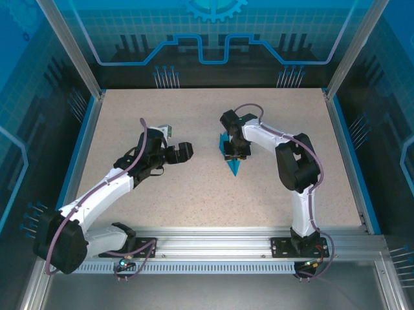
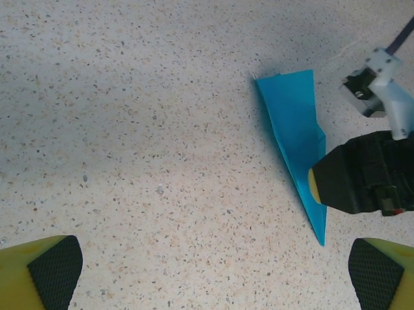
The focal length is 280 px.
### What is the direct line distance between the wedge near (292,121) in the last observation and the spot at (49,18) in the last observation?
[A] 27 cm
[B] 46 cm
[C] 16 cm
[A] 27 cm

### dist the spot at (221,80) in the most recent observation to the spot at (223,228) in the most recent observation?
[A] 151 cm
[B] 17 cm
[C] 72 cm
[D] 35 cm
[B] 17 cm

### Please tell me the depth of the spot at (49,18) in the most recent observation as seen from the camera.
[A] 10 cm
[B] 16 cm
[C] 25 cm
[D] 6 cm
[C] 25 cm

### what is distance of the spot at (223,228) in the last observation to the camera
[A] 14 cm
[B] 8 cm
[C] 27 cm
[C] 27 cm

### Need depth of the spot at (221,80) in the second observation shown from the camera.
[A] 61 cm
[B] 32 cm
[B] 32 cm

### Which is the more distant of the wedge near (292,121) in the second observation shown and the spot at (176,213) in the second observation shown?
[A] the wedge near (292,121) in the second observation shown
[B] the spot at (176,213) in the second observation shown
[A] the wedge near (292,121) in the second observation shown

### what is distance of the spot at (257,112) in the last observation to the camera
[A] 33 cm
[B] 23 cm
[A] 33 cm

